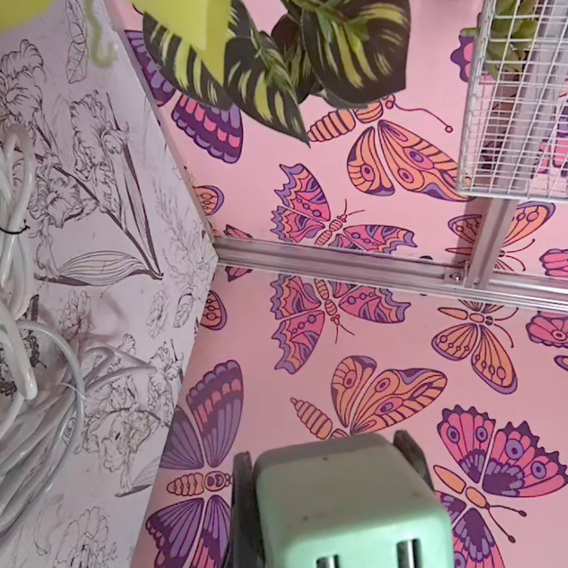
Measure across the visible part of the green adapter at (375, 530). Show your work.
Real size ≈ 4.2 cm
Endpoints: (264, 549), (449, 519)
Size in the image = sqrt((449 - 264)^2 + (549 - 519)^2) = 187 px
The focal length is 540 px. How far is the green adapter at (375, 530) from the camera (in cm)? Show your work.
Depth = focal length * real size / size in the image = 540 * 4.2 / 187 = 12.1 cm
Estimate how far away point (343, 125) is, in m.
0.624
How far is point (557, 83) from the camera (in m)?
0.475
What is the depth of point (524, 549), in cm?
67.6
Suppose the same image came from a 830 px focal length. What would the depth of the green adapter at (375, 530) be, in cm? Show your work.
Depth = focal length * real size / size in the image = 830 * 4.2 / 187 = 18.6 cm
